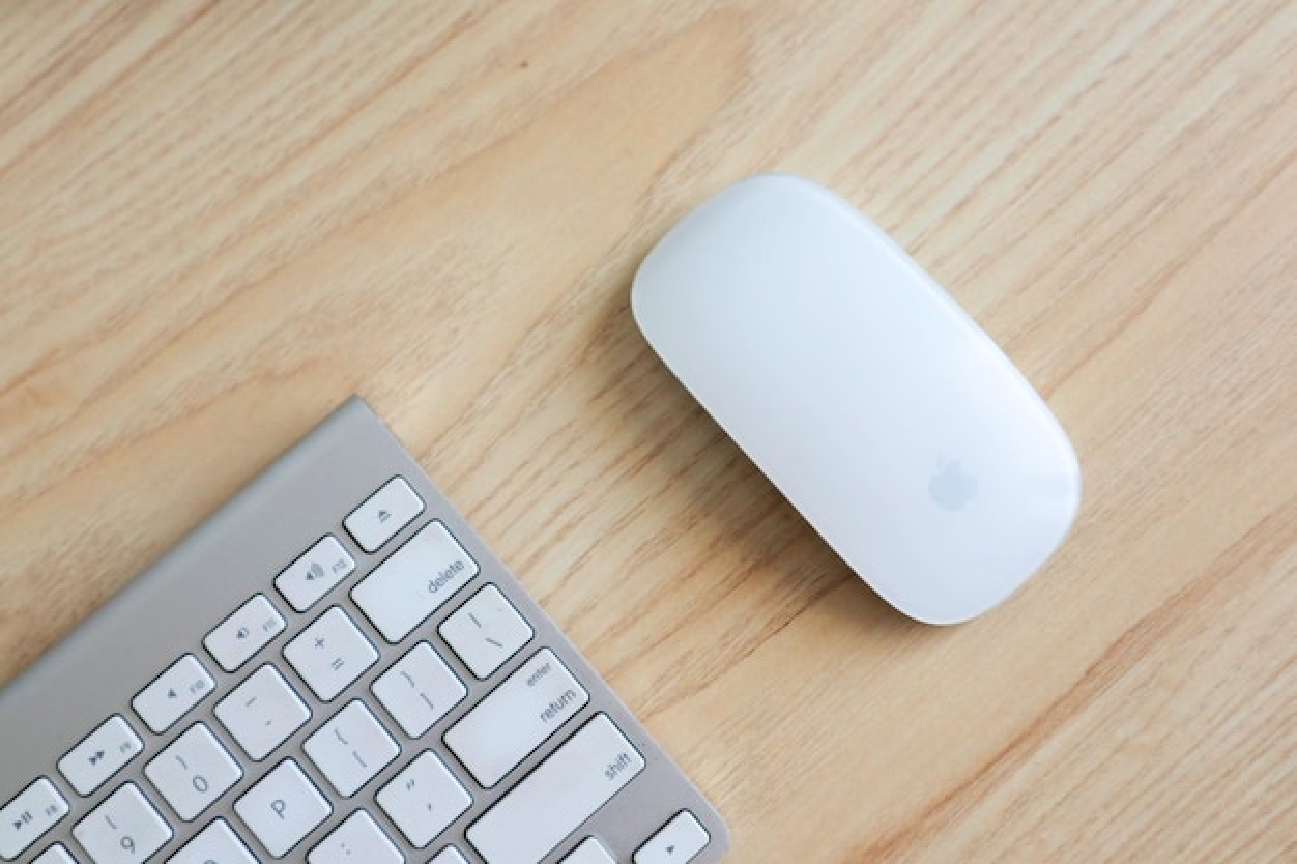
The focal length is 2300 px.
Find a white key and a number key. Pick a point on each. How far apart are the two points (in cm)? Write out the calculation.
White key: pixel (516, 717), depth ≈ 48.4 cm
Number key: pixel (193, 771), depth ≈ 48.1 cm
Offset across the image ≈ 6.8 cm
Depth offset = 48.4 - 48.1 = 0.3 cm
Straight-line distance = √(offset across the image² + depth offset²) = √(6.8² + 0.3²) = 6.8 cm
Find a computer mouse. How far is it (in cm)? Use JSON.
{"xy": [860, 394], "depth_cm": 48.5}
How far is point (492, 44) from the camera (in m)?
0.511
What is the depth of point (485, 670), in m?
0.484
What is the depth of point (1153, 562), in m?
0.511
